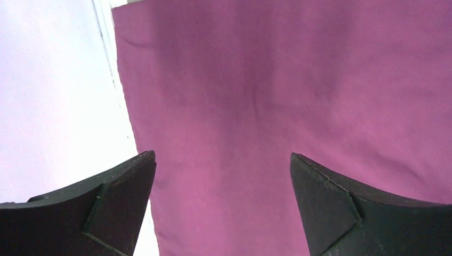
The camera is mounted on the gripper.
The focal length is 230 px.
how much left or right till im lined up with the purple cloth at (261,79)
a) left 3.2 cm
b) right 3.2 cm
b)
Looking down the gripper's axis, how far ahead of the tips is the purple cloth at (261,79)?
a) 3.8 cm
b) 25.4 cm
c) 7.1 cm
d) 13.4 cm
c)
